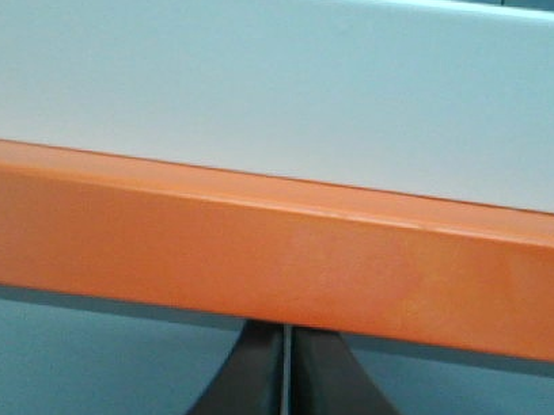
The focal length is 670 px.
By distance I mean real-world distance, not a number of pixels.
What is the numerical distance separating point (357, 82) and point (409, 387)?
7.4 centimetres

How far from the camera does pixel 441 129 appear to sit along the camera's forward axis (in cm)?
11.9

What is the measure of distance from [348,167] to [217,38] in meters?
0.03

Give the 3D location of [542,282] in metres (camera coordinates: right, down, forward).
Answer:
(0.045, 0.013, 0.114)

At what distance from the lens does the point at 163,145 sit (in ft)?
0.41

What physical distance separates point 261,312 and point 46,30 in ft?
0.21

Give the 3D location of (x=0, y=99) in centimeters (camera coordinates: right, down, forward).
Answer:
(-5.0, -2.0, 12.4)

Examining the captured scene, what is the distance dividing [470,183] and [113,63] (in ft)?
0.22

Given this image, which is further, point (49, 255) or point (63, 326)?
point (63, 326)

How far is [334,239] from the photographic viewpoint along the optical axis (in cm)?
11.3

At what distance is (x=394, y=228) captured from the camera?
113 millimetres

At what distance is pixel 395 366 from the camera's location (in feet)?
0.50

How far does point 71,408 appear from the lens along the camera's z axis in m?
0.17

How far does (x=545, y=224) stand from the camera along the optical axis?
116 millimetres

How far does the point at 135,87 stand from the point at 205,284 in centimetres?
3.8

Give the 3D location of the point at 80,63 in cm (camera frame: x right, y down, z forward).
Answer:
(-3.5, -2.6, 12.1)

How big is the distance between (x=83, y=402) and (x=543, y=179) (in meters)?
0.12

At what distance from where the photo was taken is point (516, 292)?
0.375 feet

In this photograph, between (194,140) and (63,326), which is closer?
(194,140)

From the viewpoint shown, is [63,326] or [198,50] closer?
[198,50]

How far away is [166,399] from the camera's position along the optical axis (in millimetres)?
165
